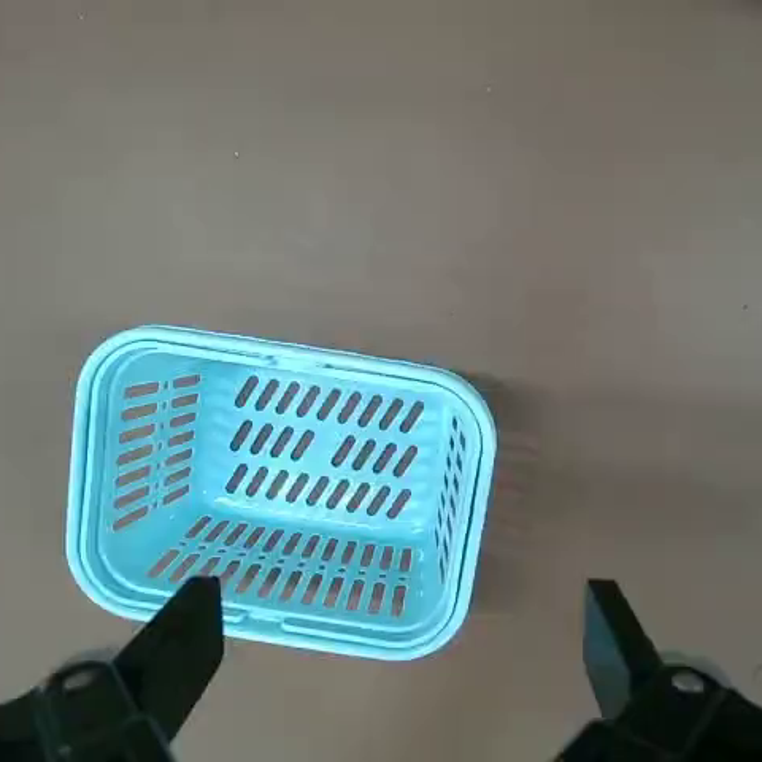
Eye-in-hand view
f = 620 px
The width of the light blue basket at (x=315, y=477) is 31.9 cm.
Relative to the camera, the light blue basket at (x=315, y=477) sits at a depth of 65.1 cm.
